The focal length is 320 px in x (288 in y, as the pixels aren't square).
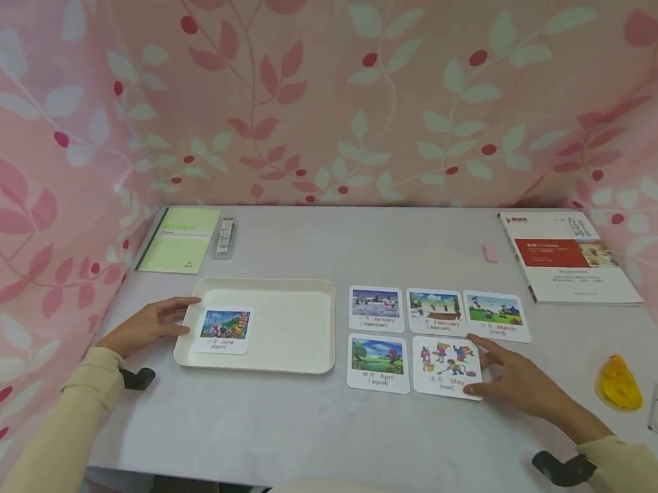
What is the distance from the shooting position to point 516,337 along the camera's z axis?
586mm

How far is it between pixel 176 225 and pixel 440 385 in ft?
2.160

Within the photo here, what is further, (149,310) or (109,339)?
(149,310)

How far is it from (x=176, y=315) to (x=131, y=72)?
1.558 ft

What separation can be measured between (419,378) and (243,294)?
0.351 meters

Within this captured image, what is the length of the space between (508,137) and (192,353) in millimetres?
716

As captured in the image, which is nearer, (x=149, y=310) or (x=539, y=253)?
(x=149, y=310)

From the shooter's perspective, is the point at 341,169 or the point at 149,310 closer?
the point at 149,310

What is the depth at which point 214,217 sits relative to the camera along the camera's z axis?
750mm

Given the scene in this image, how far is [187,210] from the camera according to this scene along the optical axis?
76.7 centimetres

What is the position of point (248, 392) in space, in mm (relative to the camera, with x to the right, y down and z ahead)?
(-130, 261, 505)

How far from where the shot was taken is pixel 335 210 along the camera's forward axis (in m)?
0.812

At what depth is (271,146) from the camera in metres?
0.628

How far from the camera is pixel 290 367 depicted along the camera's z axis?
52.5 centimetres

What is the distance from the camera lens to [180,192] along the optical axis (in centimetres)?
76.3

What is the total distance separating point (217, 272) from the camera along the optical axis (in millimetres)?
652

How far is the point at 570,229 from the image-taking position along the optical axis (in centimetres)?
72.0

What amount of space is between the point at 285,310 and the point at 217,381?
176 millimetres

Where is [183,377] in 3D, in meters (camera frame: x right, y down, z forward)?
(-0.245, 0.244, 0.516)

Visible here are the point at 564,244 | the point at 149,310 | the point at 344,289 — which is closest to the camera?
the point at 149,310

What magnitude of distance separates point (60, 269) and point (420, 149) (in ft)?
2.218

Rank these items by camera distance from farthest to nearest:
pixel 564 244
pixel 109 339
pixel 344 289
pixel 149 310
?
1. pixel 564 244
2. pixel 344 289
3. pixel 149 310
4. pixel 109 339

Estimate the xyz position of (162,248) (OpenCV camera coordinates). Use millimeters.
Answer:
(-379, 5, 693)
